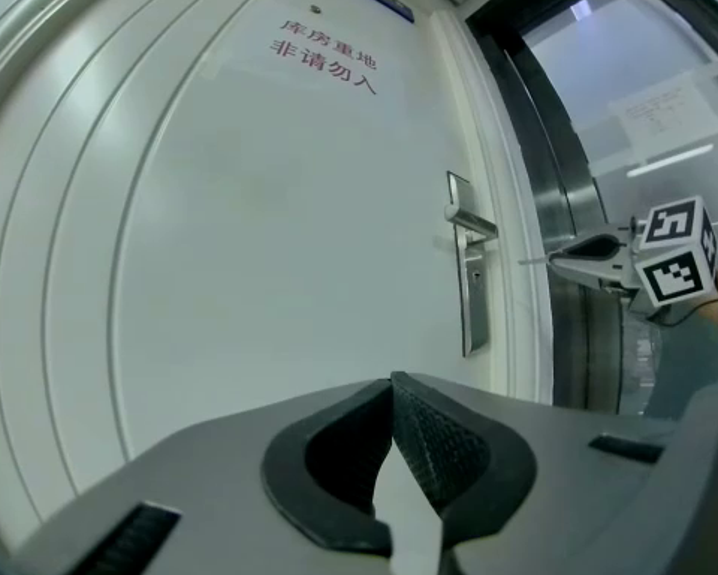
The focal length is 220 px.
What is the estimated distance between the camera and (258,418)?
7.4cm

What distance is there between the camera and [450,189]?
1.208 feet

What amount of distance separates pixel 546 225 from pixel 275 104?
0.733 m

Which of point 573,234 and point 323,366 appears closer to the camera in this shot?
point 323,366

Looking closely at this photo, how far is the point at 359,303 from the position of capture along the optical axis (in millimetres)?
262

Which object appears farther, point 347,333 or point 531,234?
point 531,234

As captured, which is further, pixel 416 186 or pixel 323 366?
pixel 416 186

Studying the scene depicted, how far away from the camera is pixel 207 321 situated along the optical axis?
18.9cm

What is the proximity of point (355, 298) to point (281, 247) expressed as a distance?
0.098 metres

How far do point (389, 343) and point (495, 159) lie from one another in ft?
1.530

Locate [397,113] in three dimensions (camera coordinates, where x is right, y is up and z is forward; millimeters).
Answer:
(61, 309, 328)

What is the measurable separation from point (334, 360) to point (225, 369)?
0.108 metres

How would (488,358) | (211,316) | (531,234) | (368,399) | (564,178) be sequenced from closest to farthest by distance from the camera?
(368,399) < (211,316) < (488,358) < (531,234) < (564,178)

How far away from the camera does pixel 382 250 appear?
28.4cm

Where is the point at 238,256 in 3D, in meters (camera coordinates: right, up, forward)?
(-0.117, 0.028, 0.206)

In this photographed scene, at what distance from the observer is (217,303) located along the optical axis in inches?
7.66

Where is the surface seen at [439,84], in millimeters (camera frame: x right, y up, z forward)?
(188, 508, 412)

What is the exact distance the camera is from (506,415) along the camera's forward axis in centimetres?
6.3

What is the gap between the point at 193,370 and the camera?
179 millimetres

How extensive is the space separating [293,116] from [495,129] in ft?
1.628

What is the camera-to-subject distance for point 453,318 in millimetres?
334

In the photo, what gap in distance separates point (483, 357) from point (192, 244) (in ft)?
1.466

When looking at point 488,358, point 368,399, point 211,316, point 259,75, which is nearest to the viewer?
point 368,399
